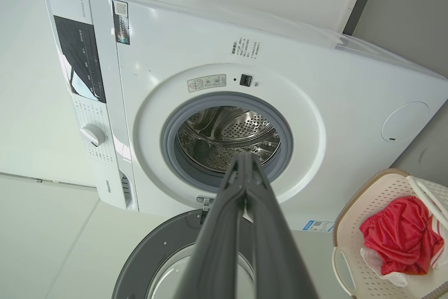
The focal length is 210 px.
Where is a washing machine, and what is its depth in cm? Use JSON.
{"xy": [205, 80], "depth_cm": 42.4}
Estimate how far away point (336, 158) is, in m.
0.543
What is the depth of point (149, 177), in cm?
58.8
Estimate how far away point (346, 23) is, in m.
0.854
